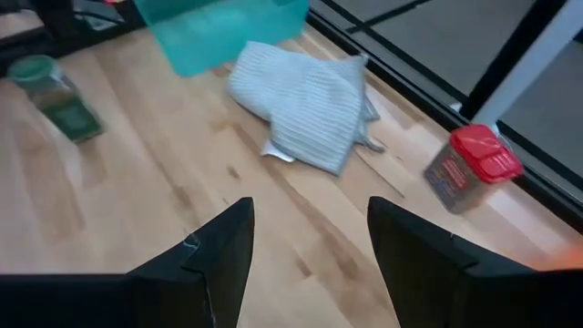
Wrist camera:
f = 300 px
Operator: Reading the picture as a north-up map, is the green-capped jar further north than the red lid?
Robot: yes
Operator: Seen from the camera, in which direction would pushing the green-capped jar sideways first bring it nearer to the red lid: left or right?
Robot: right
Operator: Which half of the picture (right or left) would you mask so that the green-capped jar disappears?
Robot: left
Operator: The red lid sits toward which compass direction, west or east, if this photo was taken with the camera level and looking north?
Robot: east
